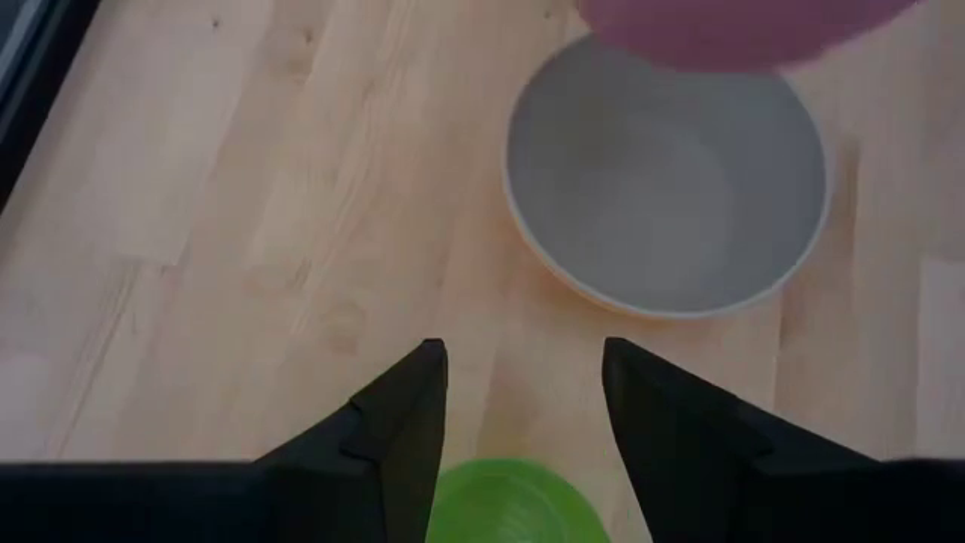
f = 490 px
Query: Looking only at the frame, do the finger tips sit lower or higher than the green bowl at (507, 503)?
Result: Higher.
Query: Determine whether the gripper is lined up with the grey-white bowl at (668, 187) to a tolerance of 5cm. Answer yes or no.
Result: No.
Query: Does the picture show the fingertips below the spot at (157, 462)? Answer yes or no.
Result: No.
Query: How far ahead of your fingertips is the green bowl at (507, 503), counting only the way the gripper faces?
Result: 12.9cm.
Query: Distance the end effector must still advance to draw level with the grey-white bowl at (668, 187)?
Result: 22.5cm.
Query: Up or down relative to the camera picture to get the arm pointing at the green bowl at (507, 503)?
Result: Down.
